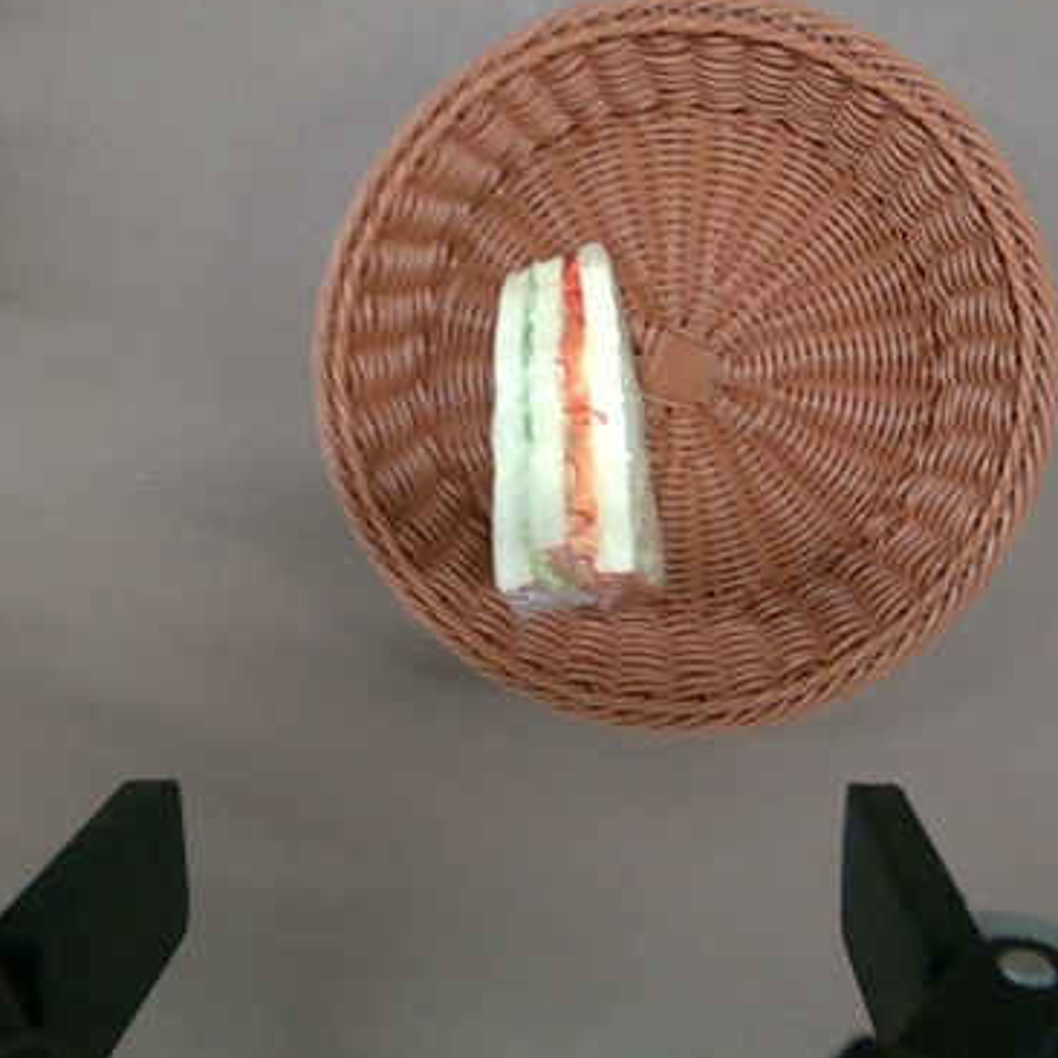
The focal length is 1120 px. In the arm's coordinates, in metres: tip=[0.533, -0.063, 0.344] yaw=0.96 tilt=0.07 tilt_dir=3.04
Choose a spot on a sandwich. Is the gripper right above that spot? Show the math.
Sandwich: pixel (573, 466)
Going straight down, the gripper lands at: (588, 520)
Offset right in the image ~ -0.006 m
Offset up in the image ~ 0.017 m
Image right, in the arm's axes = (cos(yaw), sin(yaw)) = (cos(0.96), sin(0.96)) = (0.574, 0.819)
Image up, in the arm's axes = (-sin(yaw), cos(yaw)) = (-0.819, 0.574)
Move = offset right * image right + offset up * image up = -0.006 * (0.574, 0.819) + 0.017 * (-0.819, 0.574) = (-0.017, 0.005) m
Goal = tip + move = (0.533, -0.063) + (-0.017, 0.005) = (0.516, -0.058) m
Distance to move = sqrt((-0.017)**2 + 0.005**2) = 0.018 m
Lined up (within 0.02 m)? 0.018 < 0.02, so yes
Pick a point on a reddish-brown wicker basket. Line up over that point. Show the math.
Reddish-brown wicker basket: pixel (831, 310)
Going straight down, the gripper lands at: (588, 520)
Offset right in the image ~ 0.099 m
Offset up in the image ~ 0.071 m
Image right, in the arm's axes = (cos(yaw), sin(yaw)) = (cos(0.96), sin(0.96)) = (0.574, 0.819)
Image up, in the arm's axes = (-sin(yaw), cos(yaw)) = (-0.819, 0.574)
Move = offset right * image right + offset up * image up = 0.099 * (0.574, 0.819) + 0.071 * (-0.819, 0.574) = (-0.001, 0.122) m
Goal = tip + move = (0.533, -0.063) + (-0.001, 0.122) = (0.532, 0.059) m
Distance to move = sqrt((-0.001)**2 + 0.122**2) = 0.122 m
Lined up before moving (within 0.02 m)? 0.122 >= 0.02, so no
